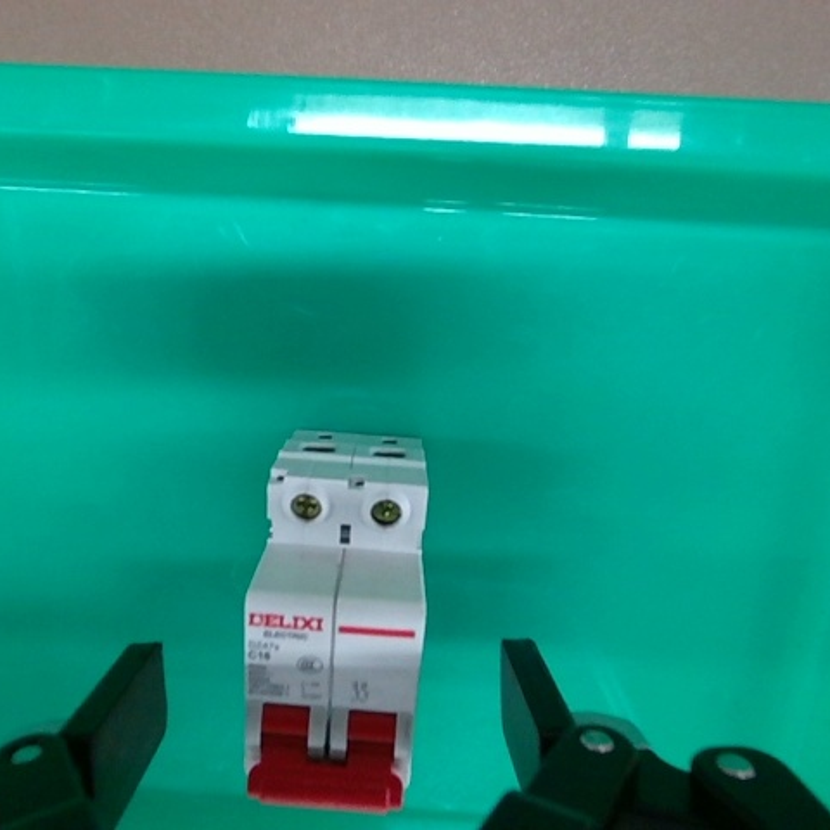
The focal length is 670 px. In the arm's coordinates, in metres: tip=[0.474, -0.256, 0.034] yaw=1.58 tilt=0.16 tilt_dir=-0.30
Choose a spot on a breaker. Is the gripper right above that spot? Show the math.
Breaker: pixel (334, 604)
Going straight down, the gripper lands at: (331, 661)
Error right in the image ≈ 0.003 m
Error up in the image ≈ 0.027 m
Image right, in the arm's axes = (cos(yaw), sin(yaw)) = (cos(1.58), sin(1.58)) = (-0.009, 1.000)
Image up, in the arm's axes = (-sin(yaw), cos(yaw)) = (-1.000, -0.009)
Move = error right × image right + error up × image up = 0.003 × (-0.009, 1.000) + 0.027 × (-1.000, -0.009) = (-0.027, 0.003) m
New position = tip + move = (0.474, -0.256) + (-0.027, 0.003) = (0.447, -0.253) m
Length of the move = √((-0.027)² + 0.003²) = 0.027 m
Lined up (within 0.02 m)? 0.027 ≥ 0.02, so no
